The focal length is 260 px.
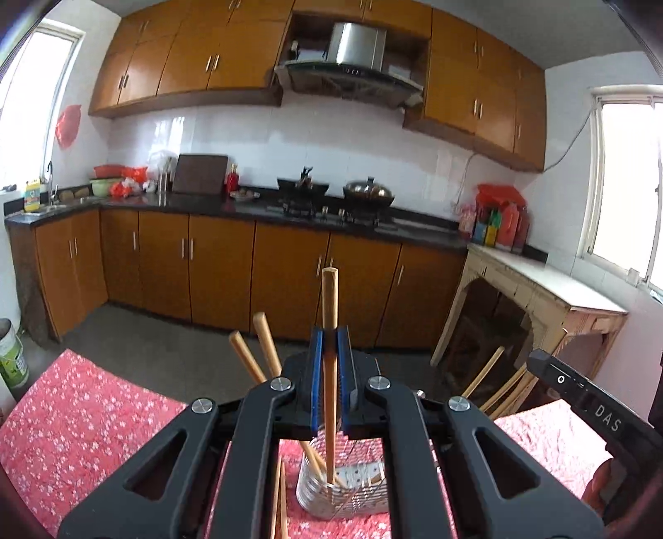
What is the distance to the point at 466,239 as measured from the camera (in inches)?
62.81

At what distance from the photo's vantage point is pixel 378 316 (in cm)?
143.2

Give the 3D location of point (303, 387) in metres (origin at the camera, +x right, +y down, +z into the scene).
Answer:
(-0.009, 0.039, 0.079)

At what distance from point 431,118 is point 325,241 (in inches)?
38.86

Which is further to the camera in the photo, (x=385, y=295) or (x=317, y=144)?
(x=317, y=144)

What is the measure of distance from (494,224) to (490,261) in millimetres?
831

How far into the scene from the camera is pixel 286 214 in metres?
1.31

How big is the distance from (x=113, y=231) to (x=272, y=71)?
1.38 m

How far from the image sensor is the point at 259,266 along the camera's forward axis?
1297 mm

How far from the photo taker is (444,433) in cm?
6.1

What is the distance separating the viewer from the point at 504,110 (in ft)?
3.95

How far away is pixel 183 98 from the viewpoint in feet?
4.01

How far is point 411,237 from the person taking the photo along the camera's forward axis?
130.2 centimetres

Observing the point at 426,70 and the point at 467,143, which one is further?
the point at 467,143

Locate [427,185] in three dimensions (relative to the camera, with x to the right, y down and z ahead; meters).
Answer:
(0.724, -0.626, 1.738)

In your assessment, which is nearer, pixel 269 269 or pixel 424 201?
pixel 269 269

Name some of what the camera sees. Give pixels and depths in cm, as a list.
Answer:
- chopstick (330, 373): 11.9 cm

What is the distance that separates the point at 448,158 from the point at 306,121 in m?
1.09
